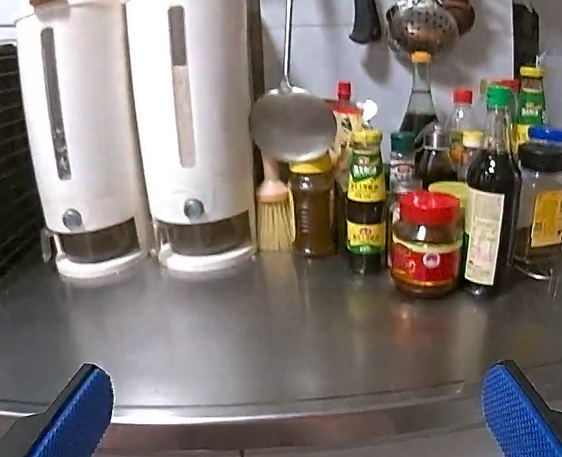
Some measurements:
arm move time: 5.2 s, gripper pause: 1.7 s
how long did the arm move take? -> the arm move took 5.2 s.
distance from camera to point (x=102, y=23)? (Unit: metres) -> Roughly 0.525 meters.
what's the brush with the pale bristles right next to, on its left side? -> a tall white dispenser
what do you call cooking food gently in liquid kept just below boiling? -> simmering
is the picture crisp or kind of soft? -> it's a bit soft and grainy, though the main objects are still easy to make out.
So is the steel desk seen at (x=294, y=339) further from the camera than 0.6 meters, would you say? (yes/no) -> No.
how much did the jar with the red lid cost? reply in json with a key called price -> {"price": "can't tell from the photo"}
